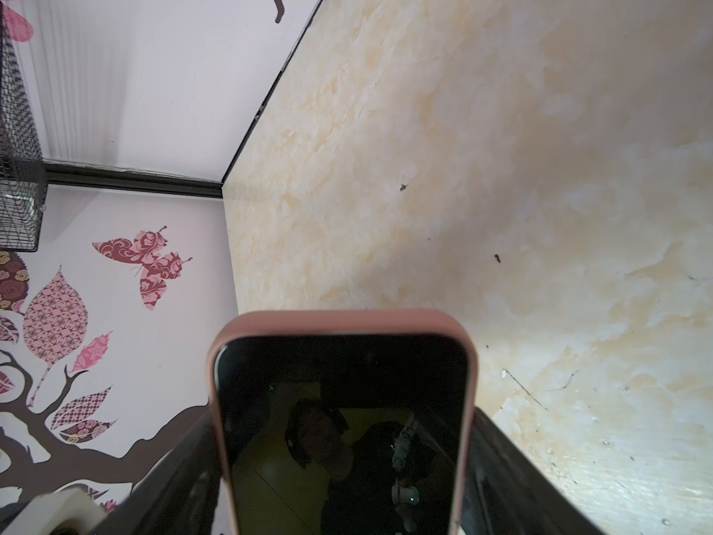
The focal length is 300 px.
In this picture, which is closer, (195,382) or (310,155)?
(310,155)

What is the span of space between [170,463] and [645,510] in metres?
0.258

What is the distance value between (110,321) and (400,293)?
0.629m

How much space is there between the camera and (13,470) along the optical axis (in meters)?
0.475

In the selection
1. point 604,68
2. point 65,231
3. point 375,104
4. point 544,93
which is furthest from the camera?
point 65,231

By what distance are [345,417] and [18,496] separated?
0.734 m

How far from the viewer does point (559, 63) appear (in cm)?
20.3

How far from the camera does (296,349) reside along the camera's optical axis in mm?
77

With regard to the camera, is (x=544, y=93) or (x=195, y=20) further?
(x=195, y=20)

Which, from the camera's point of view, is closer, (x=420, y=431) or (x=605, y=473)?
(x=420, y=431)

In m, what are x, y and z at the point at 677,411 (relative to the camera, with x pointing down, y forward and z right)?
(0.073, 0.174, 0.175)

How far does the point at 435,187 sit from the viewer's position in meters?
0.281

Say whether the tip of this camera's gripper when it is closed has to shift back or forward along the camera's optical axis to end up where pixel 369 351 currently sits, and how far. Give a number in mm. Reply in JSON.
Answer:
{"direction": "back", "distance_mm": 20}

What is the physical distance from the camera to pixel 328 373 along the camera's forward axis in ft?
0.260

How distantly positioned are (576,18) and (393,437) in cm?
25.8

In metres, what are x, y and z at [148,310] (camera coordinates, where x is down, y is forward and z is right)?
(0.089, 0.648, -0.464)

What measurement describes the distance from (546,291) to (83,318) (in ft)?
2.536

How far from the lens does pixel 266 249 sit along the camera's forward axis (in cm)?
57.0

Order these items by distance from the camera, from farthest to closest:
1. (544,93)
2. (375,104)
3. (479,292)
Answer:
1. (375,104)
2. (479,292)
3. (544,93)

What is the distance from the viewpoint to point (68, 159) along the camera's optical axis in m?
0.597

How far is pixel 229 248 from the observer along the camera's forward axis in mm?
802

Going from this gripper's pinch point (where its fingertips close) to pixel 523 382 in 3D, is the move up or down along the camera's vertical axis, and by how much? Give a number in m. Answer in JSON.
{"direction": "down", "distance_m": 0.032}

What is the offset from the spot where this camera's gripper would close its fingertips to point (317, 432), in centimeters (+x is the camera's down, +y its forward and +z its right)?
(-0.4, -1.1, -0.8)

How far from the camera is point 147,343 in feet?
2.074

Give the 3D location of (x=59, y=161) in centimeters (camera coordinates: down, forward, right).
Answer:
(-20.6, 59.3, -62.4)

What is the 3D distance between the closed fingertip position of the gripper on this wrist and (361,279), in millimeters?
271
